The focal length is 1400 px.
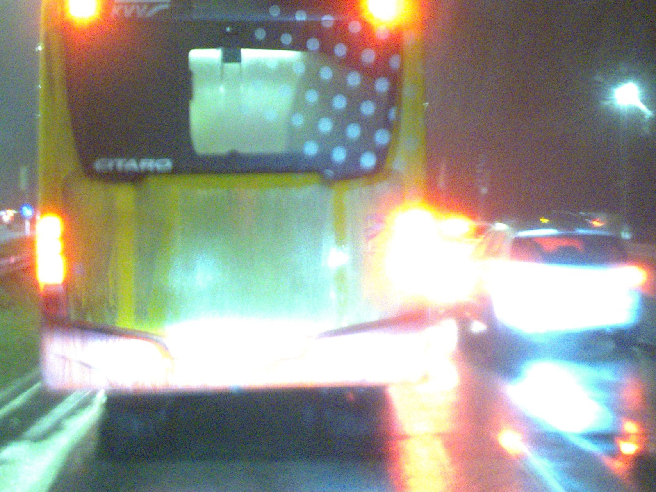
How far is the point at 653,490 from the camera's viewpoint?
7.93 m

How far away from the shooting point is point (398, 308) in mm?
8831

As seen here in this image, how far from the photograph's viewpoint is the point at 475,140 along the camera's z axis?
170 feet

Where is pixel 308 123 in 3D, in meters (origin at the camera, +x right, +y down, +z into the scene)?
(-0.12, -0.76, 8.80)

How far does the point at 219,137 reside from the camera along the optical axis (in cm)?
874

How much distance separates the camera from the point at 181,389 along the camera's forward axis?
8.75 meters

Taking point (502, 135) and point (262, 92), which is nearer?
point (262, 92)

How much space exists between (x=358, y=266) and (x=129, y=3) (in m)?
2.17

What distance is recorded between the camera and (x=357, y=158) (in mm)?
8810

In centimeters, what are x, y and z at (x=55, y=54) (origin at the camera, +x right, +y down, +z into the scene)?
(-170, -118, 873)

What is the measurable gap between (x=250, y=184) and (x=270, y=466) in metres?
1.75

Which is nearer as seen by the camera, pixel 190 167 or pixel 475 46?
pixel 190 167

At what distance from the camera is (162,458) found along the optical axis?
9.01 metres

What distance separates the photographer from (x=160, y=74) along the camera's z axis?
28.7 feet

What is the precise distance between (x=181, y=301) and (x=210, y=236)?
442mm

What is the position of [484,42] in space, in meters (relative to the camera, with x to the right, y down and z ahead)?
(5.74, -7.44, 51.66)

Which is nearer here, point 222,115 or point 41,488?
point 41,488

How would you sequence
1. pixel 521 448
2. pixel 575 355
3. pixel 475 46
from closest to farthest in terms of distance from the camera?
pixel 521 448 → pixel 575 355 → pixel 475 46

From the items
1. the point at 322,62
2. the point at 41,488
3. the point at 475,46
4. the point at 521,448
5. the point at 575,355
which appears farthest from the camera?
the point at 475,46

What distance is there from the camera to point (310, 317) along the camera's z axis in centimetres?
878

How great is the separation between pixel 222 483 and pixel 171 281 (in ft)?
4.26

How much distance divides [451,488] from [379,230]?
1679 millimetres

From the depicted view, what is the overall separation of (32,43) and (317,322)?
96.4 inches
